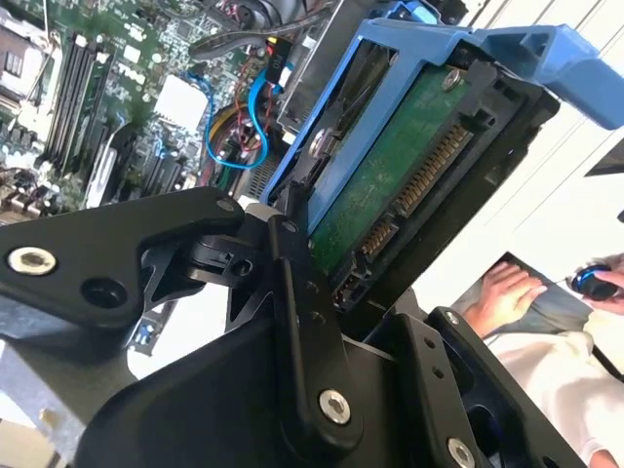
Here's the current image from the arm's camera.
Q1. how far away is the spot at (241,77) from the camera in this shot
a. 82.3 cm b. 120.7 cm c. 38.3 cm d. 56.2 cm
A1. c

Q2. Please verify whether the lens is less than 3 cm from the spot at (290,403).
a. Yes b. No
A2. b

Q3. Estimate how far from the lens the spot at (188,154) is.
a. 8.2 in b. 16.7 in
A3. b

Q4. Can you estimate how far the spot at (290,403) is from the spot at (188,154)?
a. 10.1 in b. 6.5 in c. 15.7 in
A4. c

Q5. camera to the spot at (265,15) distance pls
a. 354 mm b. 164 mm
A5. a

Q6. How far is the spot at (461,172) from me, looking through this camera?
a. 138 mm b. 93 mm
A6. b

